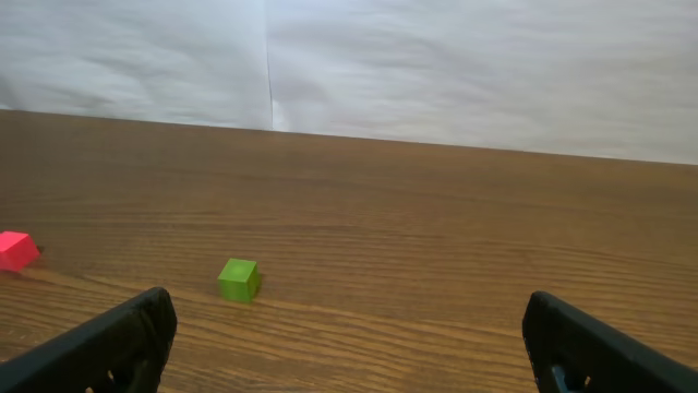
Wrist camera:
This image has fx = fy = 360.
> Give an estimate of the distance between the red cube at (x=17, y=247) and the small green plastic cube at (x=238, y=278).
23.1 cm
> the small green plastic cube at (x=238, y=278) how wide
3.5 cm
